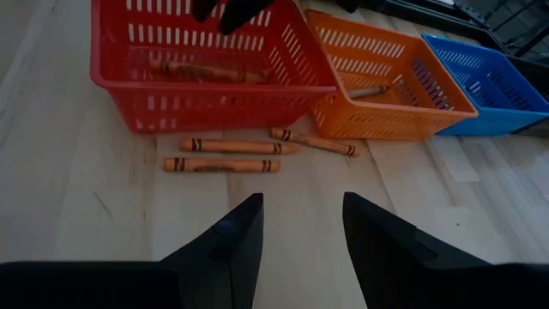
If I want the fingers aimed exactly at the orange basket at (380, 57), how do I shift them without going forward? A rough figure will do.
103 millimeters to the right, 50 millimeters up
If I want the fingers aimed exactly at the red basket at (146, 30), how do I shift them without going forward? A rough figure will do.
117 millimeters to the left, 72 millimeters up
Relative to the TCP, is the orange crayon at (176, 164) off to the right?
no
In this picture, how far from the camera is the red basket at (146, 30)? A rough figure will do.
223 millimeters
Tell me how much farther the gripper must advance to line up with the orange crayon at (176, 164). A rough figure will do.
72 millimeters
How far forward of the tool tip is the orange basket at (380, 57), along the tool axis? A rough figure will do.
229 millimeters
